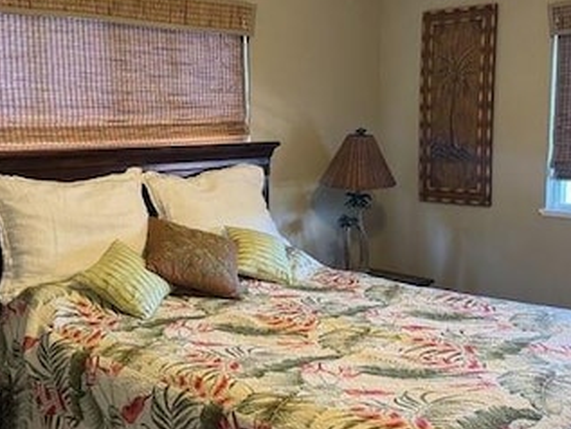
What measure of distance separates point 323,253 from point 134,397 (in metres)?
2.30

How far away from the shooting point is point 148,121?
11.4ft

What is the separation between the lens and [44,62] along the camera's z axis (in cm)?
311

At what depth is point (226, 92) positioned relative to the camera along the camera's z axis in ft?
12.4

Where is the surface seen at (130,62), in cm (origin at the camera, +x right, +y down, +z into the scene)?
(-68, -66, 339)

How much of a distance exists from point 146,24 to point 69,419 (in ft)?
5.84

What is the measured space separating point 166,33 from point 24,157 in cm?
94

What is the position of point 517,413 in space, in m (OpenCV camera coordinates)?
(0.55, 0.47, 1.85)

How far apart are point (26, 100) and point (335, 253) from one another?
2.00m

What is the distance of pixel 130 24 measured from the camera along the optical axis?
335 centimetres

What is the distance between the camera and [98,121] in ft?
10.8

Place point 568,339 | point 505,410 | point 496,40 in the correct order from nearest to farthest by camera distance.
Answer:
point 505,410 → point 568,339 → point 496,40

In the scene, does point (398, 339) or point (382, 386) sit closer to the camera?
point (382, 386)

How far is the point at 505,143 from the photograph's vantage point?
4013mm

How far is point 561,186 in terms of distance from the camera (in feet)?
12.8

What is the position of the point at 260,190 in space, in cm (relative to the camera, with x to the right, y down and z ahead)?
(-12, -11, 362)

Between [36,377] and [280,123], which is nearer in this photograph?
[36,377]

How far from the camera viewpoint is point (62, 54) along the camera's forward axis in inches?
124

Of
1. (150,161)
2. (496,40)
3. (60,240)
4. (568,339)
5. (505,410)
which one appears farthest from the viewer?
(496,40)

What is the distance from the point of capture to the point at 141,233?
9.93ft

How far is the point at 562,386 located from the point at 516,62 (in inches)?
90.7

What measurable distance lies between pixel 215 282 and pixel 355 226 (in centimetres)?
155

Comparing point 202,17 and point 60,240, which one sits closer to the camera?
point 60,240
